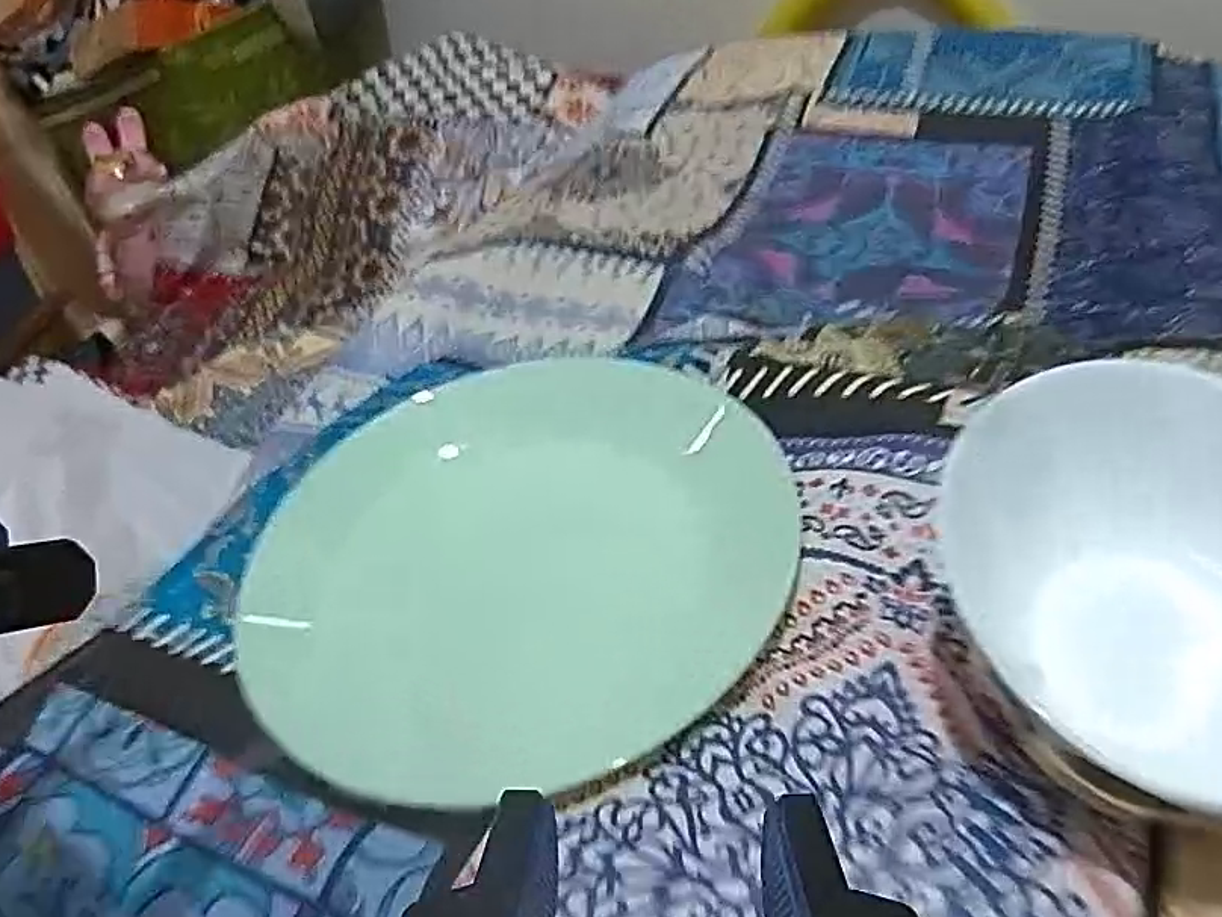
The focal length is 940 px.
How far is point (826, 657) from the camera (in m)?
0.248
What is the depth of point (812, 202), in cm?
58.3
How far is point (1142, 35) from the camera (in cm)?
106.4
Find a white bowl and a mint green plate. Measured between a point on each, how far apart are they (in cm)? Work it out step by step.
White bowl: pixel (1168, 560), depth ~ 24.8 cm
Mint green plate: pixel (537, 568), depth ~ 30.1 cm
Gap in the image plane ~ 19.0 cm
Depth gap = 30.1 - 24.8 = 5.3 cm
Distance = sqrt(gap in the image plane**2 + depth gap**2) = sqrt(19.0**2 + 5.3**2) = 19.7 cm
